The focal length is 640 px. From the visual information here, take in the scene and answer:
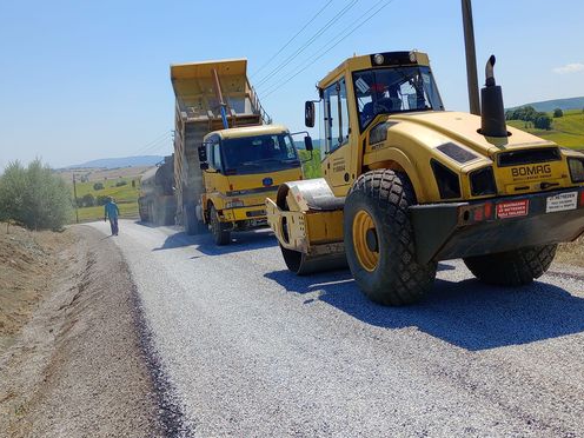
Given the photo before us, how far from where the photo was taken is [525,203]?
5.86 m

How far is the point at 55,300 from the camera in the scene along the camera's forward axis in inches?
498

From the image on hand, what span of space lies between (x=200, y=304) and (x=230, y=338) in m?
2.01

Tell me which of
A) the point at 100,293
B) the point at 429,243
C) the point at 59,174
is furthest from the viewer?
the point at 59,174

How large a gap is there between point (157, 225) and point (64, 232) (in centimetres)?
616

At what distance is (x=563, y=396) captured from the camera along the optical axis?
406cm

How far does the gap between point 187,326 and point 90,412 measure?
206cm

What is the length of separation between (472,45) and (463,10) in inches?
32.8

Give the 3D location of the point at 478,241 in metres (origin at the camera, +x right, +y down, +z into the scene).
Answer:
(1.77, 0.22, 6.17)

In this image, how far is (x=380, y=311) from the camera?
22.1 ft

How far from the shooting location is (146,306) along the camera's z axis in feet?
28.3

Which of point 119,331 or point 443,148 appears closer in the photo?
point 443,148

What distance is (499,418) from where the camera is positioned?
12.6 ft

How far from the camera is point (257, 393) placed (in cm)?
473

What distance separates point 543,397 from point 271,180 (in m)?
11.6

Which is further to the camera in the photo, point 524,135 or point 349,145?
point 349,145

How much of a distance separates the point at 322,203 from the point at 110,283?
5.02 metres

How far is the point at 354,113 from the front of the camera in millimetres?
7966

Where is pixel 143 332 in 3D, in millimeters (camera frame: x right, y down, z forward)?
(-1664, 1269, 7159)

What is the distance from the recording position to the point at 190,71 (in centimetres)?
1880

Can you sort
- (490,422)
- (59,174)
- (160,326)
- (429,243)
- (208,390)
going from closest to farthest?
1. (490,422)
2. (208,390)
3. (429,243)
4. (160,326)
5. (59,174)

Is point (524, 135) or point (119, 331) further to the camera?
point (119, 331)

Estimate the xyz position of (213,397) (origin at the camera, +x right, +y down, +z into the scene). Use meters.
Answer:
(-0.59, 1.33, 4.80)
